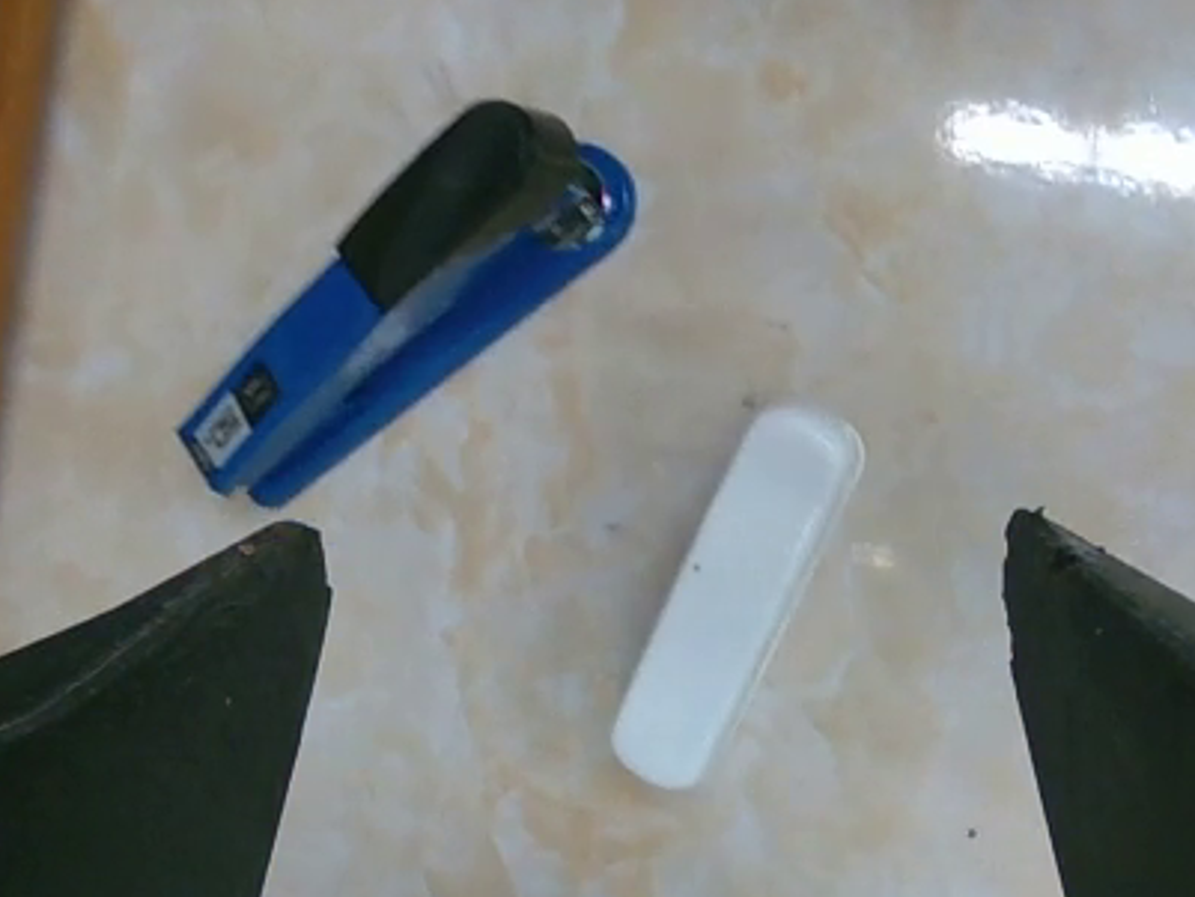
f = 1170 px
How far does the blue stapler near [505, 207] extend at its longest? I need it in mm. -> 145 millimetres or so.
